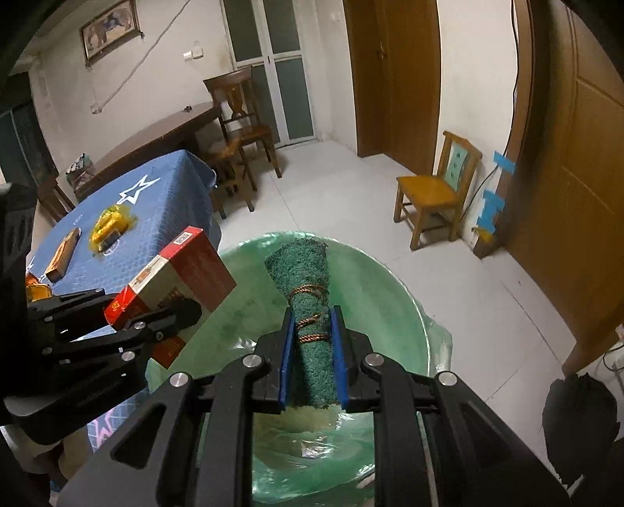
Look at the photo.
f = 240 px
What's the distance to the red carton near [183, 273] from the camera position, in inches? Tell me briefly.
The distance between the lens and the red carton near [183, 273] is 5.0 in.
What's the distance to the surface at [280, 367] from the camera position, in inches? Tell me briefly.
The distance between the lens and the surface at [280, 367] is 3.0 in.
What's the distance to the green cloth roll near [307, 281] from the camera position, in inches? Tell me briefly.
The distance between the lens and the green cloth roll near [307, 281] is 4.7 in.
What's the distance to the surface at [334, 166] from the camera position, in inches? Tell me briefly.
The distance between the lens and the surface at [334, 166] is 71.8 in.
